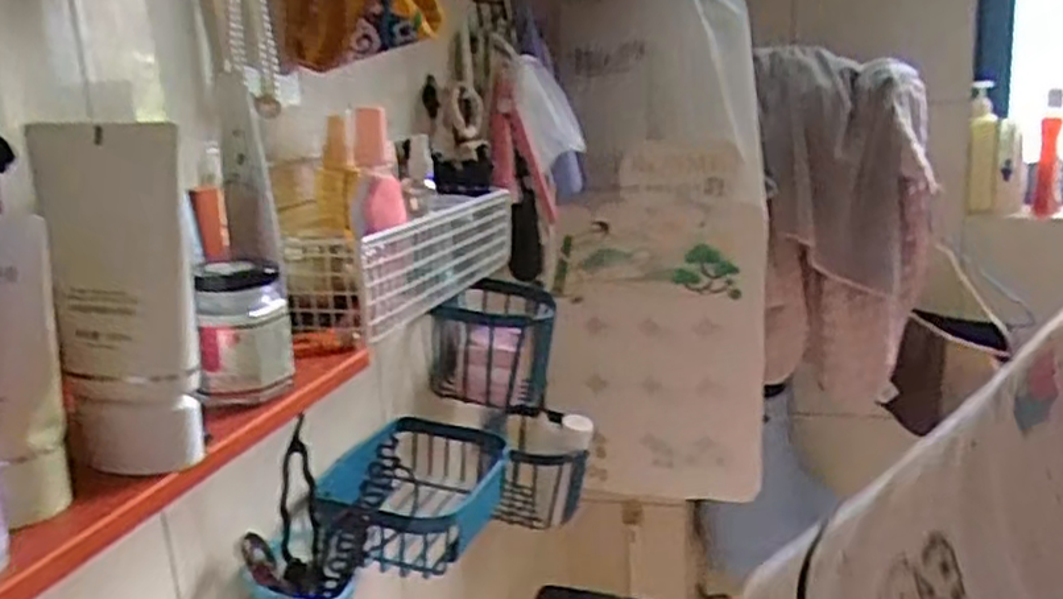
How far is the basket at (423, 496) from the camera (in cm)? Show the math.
Edges: (316, 493), (502, 493)
True size ≈ 16.1 cm
Size in the image = 502 - 316 = 186 px
Focal length ≈ 890 px
Distance from the camera = focal length * true size / size in the image = 890 * 16.1 / 186 = 77.0 cm
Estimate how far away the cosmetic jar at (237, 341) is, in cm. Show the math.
Edges: (241, 258), (247, 404)
True size ≈ 7.7 cm
Size in the image = sqrt((247 - 241)^2 + (404 - 258)^2) = 146 px
Distance from the camera = focal length * true size / size in the image = 890 * 7.7 / 146 = 46.9 cm
